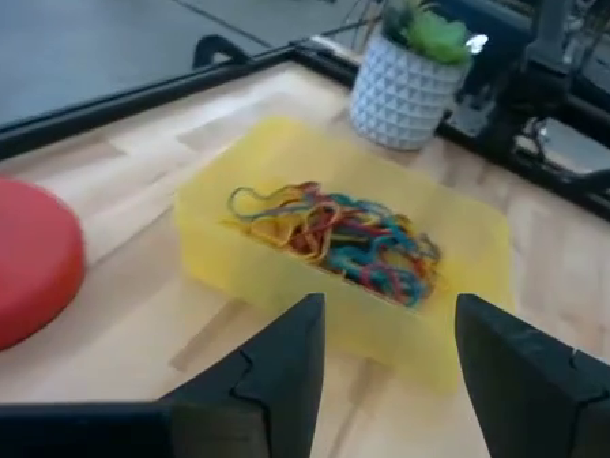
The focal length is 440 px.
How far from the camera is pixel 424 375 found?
0.319 m

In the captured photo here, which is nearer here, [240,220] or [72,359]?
[72,359]

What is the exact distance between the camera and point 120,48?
8.000ft

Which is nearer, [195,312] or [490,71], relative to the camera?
[195,312]

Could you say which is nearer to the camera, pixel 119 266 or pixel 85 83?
pixel 119 266

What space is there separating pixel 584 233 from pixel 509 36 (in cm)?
28.3

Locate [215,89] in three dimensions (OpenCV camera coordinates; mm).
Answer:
(-114, -181, 590)

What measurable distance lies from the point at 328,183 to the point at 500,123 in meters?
0.321

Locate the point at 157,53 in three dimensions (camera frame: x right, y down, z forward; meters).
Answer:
(-0.791, -0.947, 2.489)

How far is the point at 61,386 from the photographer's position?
0.862 feet

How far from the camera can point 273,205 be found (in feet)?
1.393

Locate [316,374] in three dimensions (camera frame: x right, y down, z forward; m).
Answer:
(0.003, 0.030, 0.090)

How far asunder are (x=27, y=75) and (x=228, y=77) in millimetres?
1832

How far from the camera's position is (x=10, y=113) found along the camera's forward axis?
1799mm

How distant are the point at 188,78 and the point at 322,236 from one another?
0.316 meters

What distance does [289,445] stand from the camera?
0.231 feet

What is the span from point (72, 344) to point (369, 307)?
0.607 feet

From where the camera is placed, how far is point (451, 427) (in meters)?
0.295

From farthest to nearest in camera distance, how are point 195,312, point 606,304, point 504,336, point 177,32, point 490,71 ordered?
point 177,32 → point 490,71 → point 606,304 → point 195,312 → point 504,336

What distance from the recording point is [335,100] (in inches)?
25.99

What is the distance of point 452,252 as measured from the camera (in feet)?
1.444

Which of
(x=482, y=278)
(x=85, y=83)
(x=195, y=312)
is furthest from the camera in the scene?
(x=85, y=83)

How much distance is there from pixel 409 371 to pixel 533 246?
0.276 meters
